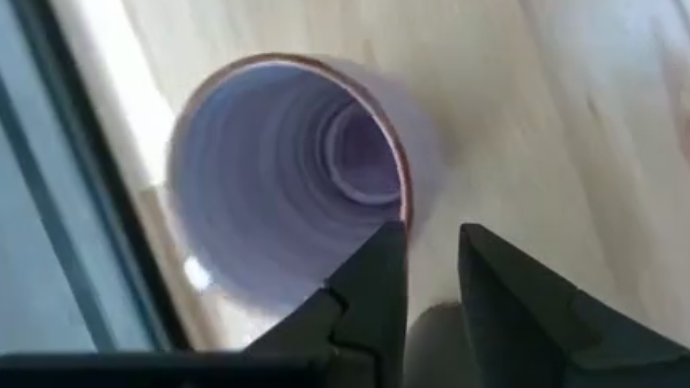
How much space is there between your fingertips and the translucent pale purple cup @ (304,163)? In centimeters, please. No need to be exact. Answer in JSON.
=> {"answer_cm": 14}
